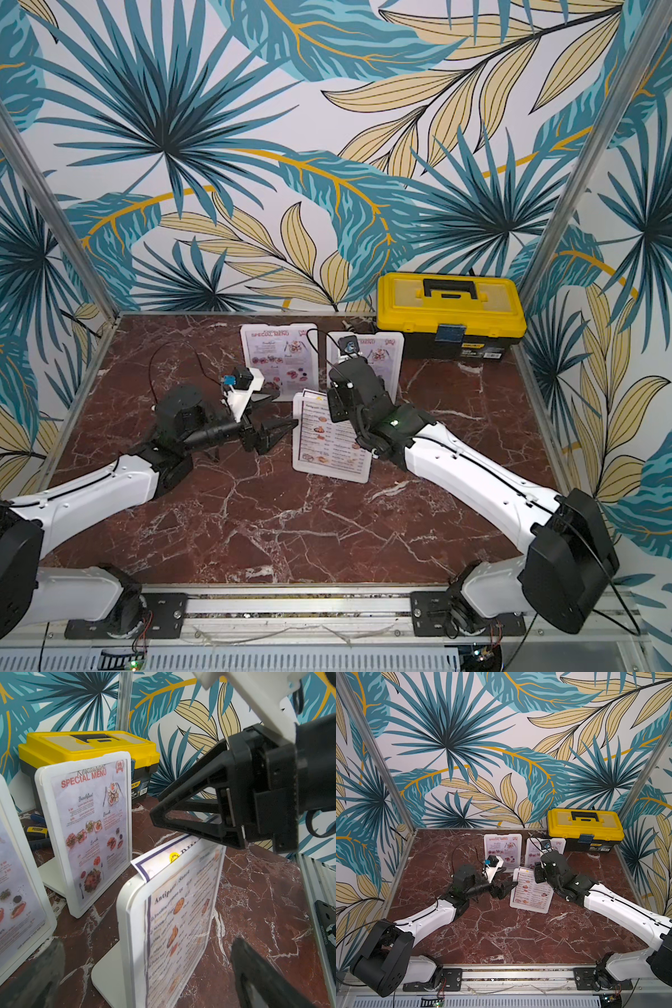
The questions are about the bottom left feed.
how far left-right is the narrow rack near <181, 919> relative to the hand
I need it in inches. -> right: 1.3
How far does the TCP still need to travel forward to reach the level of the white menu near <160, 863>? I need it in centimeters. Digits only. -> 4.4
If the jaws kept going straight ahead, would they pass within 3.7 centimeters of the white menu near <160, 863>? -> yes
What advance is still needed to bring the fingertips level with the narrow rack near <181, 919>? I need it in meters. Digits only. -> 0.067
